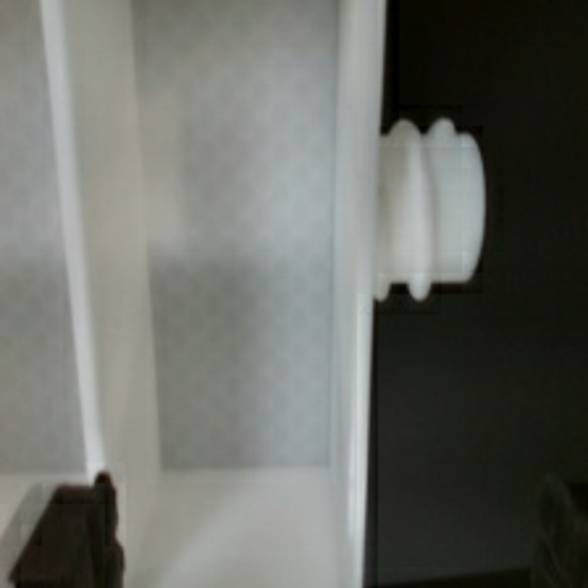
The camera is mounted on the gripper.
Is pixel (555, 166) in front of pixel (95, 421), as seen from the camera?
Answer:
no
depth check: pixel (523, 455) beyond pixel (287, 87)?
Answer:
yes
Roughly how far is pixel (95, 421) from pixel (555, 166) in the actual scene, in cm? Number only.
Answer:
13.7
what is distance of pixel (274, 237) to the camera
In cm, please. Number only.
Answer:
13.0
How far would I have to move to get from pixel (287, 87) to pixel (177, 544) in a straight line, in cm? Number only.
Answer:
8.5
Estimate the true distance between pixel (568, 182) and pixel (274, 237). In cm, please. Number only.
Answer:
9.2
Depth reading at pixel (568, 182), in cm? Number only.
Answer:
13.0
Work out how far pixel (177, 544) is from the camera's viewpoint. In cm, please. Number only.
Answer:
12.7
